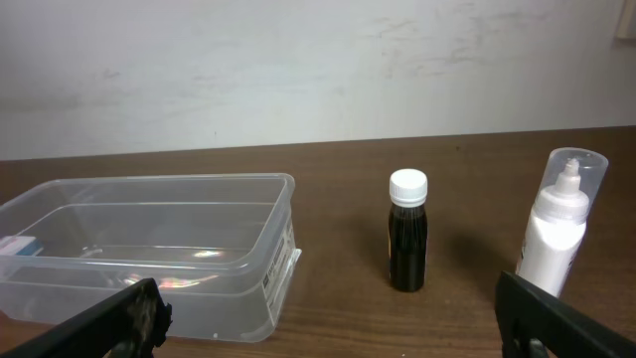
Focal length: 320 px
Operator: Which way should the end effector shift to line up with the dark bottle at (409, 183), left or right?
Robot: Right!
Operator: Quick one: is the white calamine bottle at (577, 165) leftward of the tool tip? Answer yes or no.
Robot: No
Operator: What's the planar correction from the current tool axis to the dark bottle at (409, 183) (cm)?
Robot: Move the gripper 7.4cm right and 3.9cm down.
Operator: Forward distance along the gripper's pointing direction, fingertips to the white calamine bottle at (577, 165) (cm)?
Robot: 11.1cm forward.
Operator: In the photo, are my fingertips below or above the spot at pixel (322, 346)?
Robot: In the photo, the fingertips are above the spot at pixel (322, 346).
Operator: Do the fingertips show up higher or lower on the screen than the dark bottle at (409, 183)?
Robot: In the frame, the fingertips appear lower than the dark bottle at (409, 183).
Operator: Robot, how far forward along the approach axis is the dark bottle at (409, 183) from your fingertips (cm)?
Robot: About 16.0cm along the axis.
